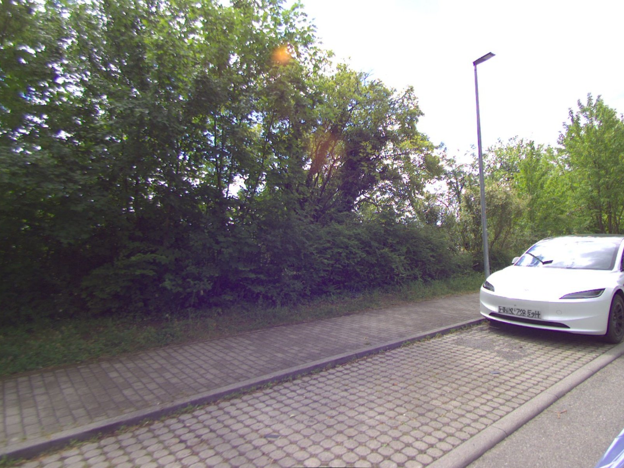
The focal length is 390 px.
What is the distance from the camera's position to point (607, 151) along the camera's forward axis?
63.6 ft

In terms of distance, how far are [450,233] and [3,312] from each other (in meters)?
10.3

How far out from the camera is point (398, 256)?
8.66 metres

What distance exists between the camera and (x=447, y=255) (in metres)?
10.5

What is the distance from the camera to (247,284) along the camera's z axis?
7.75 meters

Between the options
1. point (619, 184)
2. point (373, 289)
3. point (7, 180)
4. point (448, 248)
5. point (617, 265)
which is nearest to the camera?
point (7, 180)

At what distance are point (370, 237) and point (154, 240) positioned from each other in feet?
14.3

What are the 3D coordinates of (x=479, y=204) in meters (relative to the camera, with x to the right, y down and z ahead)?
(5.02, -0.85, 11.30)

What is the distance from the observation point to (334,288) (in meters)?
8.50

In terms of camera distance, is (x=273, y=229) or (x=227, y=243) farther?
(x=273, y=229)

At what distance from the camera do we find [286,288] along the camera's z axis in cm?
718

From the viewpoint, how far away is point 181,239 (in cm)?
694

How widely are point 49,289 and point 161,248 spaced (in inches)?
75.6

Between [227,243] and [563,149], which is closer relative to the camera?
[227,243]

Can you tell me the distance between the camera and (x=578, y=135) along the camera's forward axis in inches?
766

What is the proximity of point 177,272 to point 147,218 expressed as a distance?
3.73ft

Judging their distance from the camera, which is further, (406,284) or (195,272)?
(406,284)

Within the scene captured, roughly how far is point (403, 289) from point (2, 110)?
317 inches

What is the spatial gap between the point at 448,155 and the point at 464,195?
3.59 m

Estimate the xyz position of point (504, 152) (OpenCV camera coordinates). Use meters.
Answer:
(24.01, -9.80, 47.11)

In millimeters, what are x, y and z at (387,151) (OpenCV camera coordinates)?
(2028, -2139, 10312)

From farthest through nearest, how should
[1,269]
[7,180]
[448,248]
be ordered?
[448,248], [1,269], [7,180]

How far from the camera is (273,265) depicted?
7.38 meters
